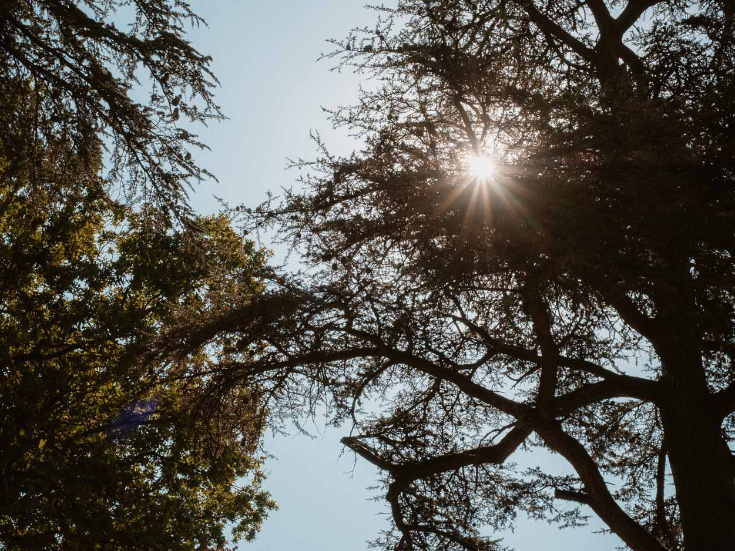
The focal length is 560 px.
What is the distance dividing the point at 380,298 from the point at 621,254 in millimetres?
2884

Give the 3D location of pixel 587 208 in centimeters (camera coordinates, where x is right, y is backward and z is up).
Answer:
(190, -493, 58)

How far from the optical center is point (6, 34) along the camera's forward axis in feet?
17.8

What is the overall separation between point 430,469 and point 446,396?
1742 millimetres

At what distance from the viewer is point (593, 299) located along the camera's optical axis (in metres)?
6.28

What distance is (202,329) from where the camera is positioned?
689cm

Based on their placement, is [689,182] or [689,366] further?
[689,366]

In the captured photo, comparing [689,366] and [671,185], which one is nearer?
[671,185]

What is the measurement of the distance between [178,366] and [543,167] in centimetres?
526

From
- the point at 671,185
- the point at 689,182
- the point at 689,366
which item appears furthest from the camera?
the point at 689,366

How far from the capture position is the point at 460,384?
8.08m

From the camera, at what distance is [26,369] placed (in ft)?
32.3

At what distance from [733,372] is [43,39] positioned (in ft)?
31.7

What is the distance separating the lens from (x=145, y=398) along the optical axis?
837 cm

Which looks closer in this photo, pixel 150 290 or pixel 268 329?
pixel 268 329

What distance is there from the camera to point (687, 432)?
763 centimetres

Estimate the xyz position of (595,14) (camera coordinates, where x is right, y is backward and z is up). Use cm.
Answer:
(415, -1037, 477)

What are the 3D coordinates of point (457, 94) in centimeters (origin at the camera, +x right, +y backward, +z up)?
(102, -634, 204)

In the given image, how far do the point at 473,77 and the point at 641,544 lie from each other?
6222 millimetres

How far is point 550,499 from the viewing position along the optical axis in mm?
8732

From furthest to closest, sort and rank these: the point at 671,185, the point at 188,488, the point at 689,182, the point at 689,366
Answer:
the point at 188,488 → the point at 689,366 → the point at 689,182 → the point at 671,185

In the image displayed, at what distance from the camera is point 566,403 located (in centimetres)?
770

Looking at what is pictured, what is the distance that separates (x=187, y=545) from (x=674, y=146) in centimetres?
1061
